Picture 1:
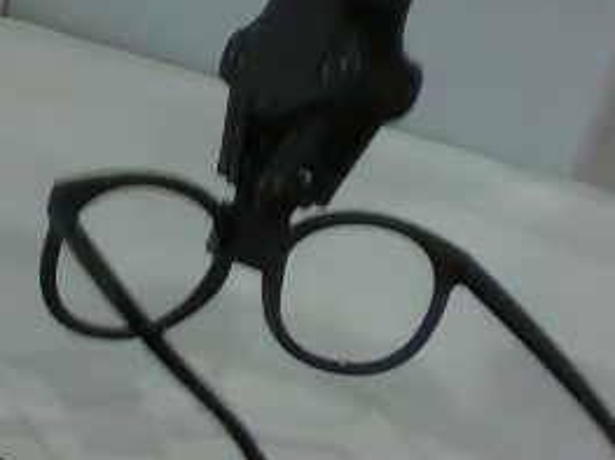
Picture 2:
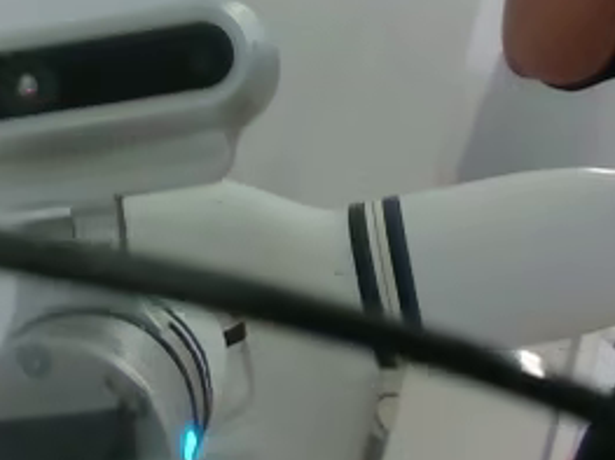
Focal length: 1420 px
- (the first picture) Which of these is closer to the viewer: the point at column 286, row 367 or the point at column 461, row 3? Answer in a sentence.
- The point at column 286, row 367 is the nearer one.
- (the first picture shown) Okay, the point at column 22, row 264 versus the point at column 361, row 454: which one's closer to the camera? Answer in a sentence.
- The point at column 361, row 454 is the nearer one.
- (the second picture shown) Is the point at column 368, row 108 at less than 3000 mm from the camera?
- yes
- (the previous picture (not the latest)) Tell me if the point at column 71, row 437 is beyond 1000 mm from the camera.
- no
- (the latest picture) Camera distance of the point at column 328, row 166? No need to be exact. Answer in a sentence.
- I'd say 1741 mm.
